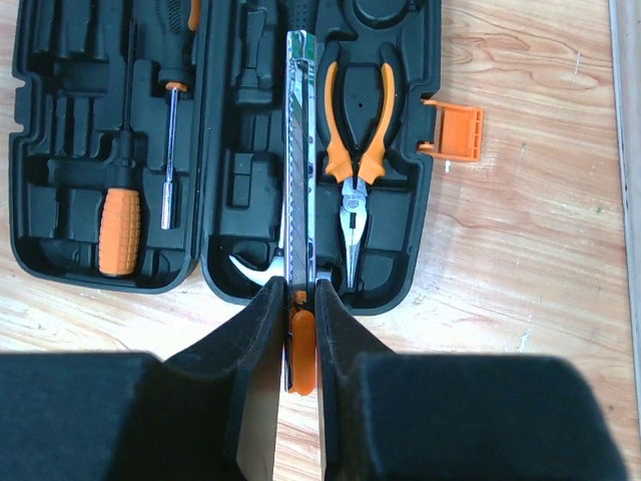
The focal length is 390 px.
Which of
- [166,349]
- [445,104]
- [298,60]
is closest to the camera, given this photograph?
[298,60]

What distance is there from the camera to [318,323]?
10.0cm

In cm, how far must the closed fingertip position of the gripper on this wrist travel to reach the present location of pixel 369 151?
13.6

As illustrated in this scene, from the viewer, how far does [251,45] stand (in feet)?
0.89

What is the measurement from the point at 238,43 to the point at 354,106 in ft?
0.30

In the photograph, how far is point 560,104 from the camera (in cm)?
26.4

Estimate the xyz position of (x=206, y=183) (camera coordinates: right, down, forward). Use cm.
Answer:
(-7.6, -3.7, 26.8)

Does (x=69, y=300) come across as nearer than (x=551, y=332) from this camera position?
No

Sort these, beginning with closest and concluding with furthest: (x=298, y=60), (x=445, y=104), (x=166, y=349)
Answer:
(x=298, y=60) < (x=445, y=104) < (x=166, y=349)

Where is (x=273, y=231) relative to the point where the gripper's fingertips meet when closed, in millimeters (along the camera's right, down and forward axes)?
(-23, -23, 118)

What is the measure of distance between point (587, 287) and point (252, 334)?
26.5 centimetres

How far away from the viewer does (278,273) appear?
0.27 m

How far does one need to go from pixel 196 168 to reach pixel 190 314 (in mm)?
114

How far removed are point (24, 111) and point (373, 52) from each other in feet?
0.84

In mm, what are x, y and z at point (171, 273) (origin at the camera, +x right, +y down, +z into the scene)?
(-112, 27, 298)

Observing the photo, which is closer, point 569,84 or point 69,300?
point 569,84

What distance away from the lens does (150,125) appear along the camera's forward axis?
0.912 ft

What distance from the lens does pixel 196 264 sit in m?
0.29

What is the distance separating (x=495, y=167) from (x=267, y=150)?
0.16 metres

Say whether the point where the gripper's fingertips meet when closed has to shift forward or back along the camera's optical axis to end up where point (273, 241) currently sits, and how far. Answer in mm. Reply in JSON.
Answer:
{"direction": "forward", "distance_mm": 121}

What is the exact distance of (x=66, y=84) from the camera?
0.982 ft

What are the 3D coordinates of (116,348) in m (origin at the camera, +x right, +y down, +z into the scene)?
(-0.163, 0.089, 0.313)

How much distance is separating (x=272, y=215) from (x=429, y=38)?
0.495ft

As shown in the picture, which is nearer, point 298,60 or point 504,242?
point 298,60

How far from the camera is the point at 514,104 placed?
26.8 centimetres

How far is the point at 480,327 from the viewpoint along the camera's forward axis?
0.28 m

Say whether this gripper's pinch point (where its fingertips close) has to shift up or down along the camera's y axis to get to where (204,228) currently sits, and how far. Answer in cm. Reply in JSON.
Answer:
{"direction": "up", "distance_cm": 2.5}
